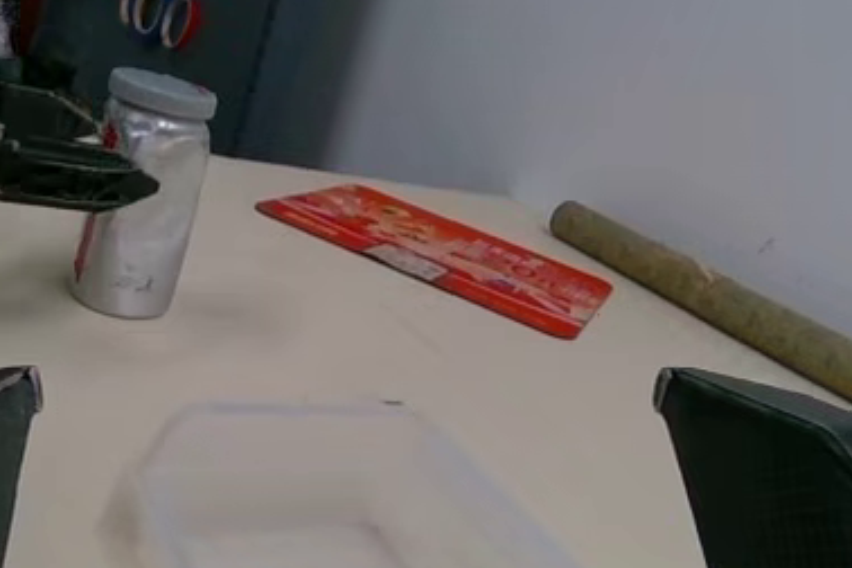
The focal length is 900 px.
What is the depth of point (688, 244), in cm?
87.8
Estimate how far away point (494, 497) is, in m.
0.305
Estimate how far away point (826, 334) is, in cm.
70.8
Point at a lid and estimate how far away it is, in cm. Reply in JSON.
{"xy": [156, 91], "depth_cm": 39.8}
